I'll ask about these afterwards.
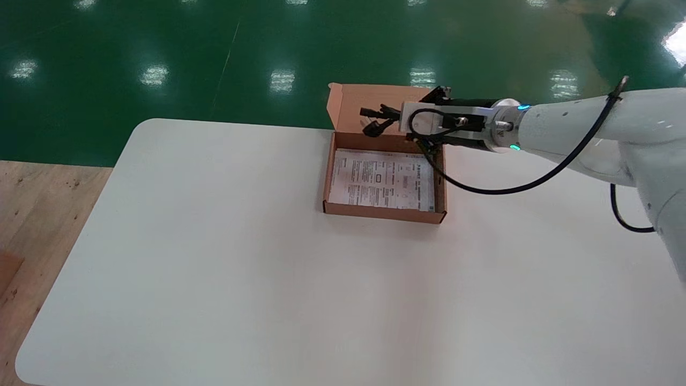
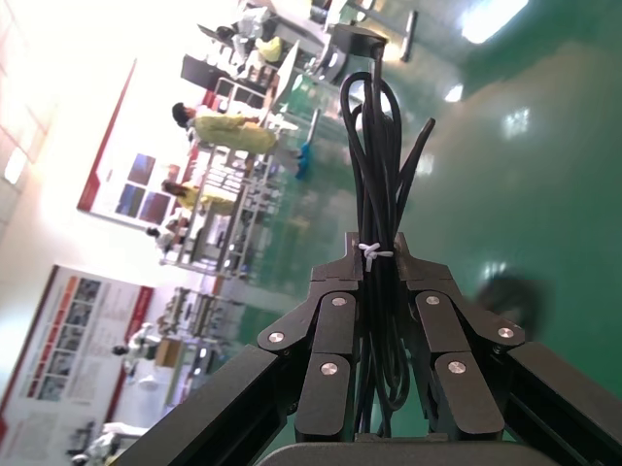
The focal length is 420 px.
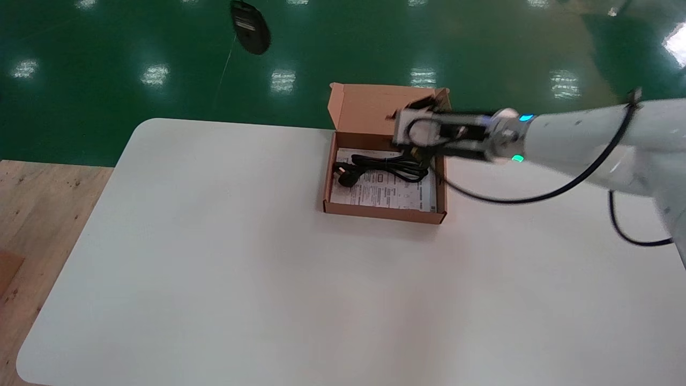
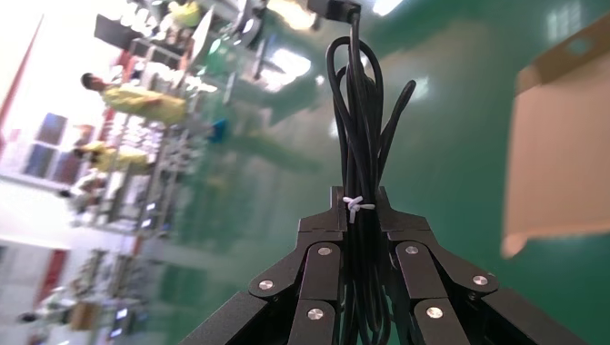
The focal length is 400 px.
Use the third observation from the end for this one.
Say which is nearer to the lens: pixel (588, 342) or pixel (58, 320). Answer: pixel (588, 342)
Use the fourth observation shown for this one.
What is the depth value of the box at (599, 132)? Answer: ~0.44m
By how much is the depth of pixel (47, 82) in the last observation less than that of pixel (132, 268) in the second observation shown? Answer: 1.08m
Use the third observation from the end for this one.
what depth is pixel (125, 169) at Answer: ~5.52m
